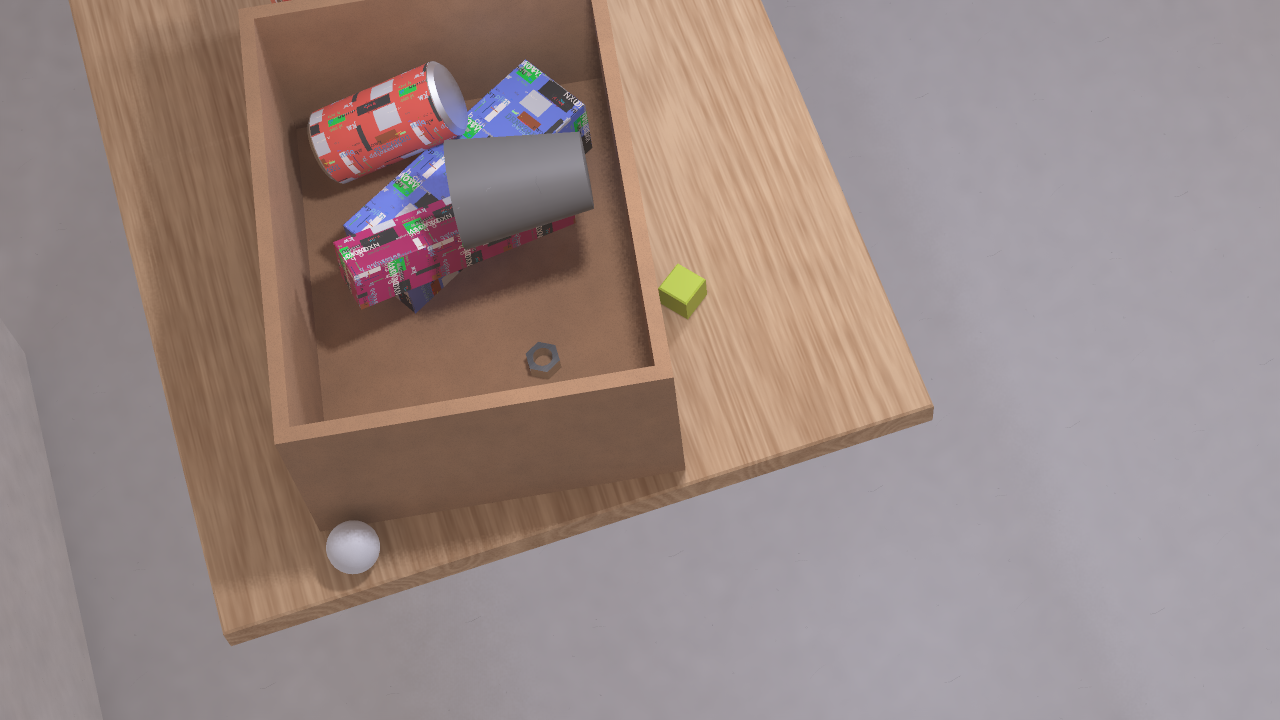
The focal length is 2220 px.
Of pixel column 175, row 468 and the cube at column 682, row 291, the camera is farther from pixel column 175, row 468.
In the comparison between pixel column 889, row 546 and the cup at column 515, row 183, the closer to the camera is the cup at column 515, row 183.
The actual distance between the ball at column 353, row 547 and pixel column 642, row 555 is close to 1.0 m.
The can at column 387, row 122 lies at roughly 1.8 m from the camera.
The Euclidean distance from the can at column 387, row 122 to pixel column 889, row 546 measures 1.1 m.
A string stretched from the cube at column 682, row 291 to the cup at column 515, row 183 would measure 0.2 m.
